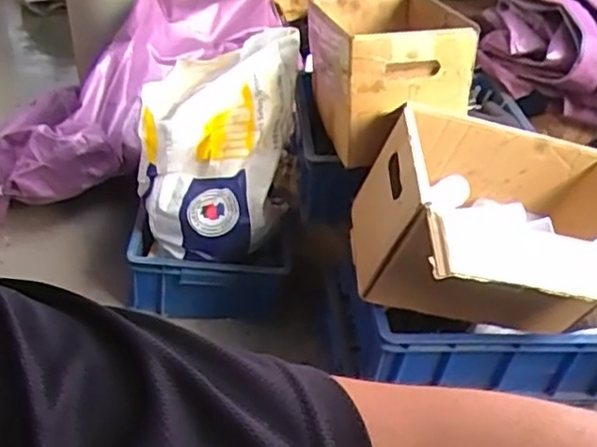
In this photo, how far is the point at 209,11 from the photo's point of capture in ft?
4.884

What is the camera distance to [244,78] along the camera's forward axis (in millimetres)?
1021

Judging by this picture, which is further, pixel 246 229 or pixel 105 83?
pixel 105 83

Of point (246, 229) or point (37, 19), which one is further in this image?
point (37, 19)

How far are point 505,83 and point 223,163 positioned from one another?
0.539 m

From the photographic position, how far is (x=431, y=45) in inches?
36.36

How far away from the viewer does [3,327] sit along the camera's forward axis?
0.197 meters

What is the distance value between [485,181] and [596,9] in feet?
1.337

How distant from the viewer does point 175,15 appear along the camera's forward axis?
1497 millimetres

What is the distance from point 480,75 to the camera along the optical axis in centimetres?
125.4

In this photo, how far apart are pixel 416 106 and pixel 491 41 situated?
1.578ft

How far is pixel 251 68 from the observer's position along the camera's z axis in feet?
3.300

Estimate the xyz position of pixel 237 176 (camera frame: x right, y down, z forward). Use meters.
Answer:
(-0.104, -0.080, 1.097)

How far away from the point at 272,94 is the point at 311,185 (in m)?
0.169

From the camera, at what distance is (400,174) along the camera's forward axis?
0.848 m

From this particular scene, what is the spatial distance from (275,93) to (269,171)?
0.131 meters

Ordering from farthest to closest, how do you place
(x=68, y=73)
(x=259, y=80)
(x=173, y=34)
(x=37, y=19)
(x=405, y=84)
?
(x=37, y=19), (x=68, y=73), (x=173, y=34), (x=259, y=80), (x=405, y=84)

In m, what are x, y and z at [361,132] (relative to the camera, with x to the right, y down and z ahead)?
(0.094, -0.136, 0.985)

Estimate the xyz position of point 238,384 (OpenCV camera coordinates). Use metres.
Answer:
(-0.020, 0.054, 0.216)

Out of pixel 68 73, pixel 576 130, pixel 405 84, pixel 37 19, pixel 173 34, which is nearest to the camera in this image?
pixel 405 84

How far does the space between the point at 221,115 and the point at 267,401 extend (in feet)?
2.758

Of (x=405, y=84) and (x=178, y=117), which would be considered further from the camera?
(x=178, y=117)

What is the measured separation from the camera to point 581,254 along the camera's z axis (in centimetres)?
83.1
